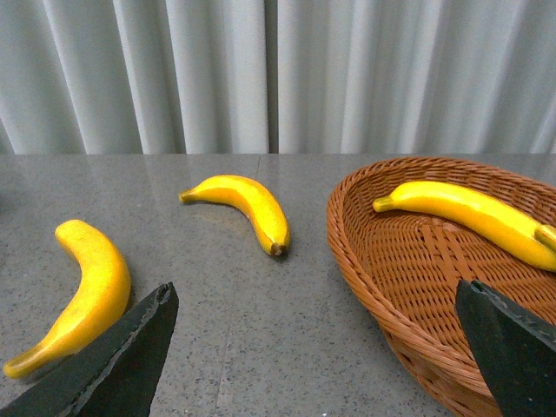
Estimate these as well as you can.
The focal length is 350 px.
the spot at (459, 299) distance to camera: 101 millimetres.
the spot at (381, 45) distance from viewpoint: 573 millimetres.
dist the spot at (155, 195) to the spot at (381, 45): 438 millimetres.
the spot at (155, 195) depth estimate: 494 millimetres.
